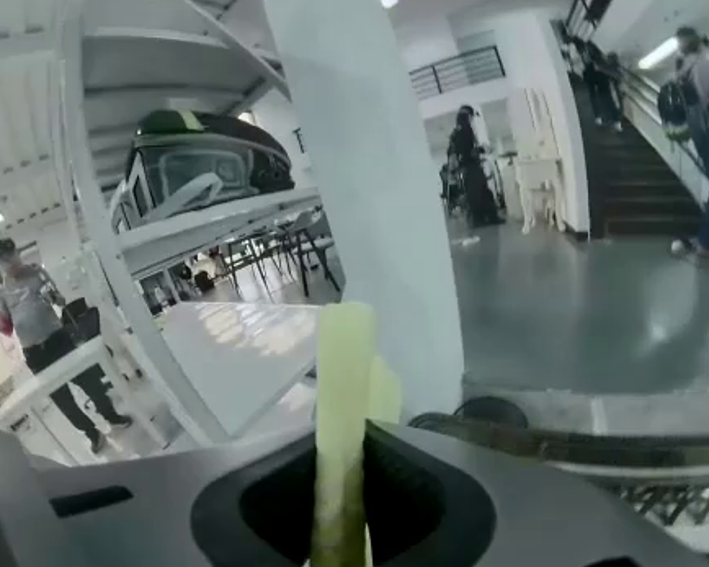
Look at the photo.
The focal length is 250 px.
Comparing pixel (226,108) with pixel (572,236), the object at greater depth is pixel (572,236).
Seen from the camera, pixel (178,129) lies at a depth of 14.9 inches.
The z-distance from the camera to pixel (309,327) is 31.6 inches.
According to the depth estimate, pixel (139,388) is 69.5 inches from the camera.
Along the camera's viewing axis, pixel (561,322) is 43.7 inches out.
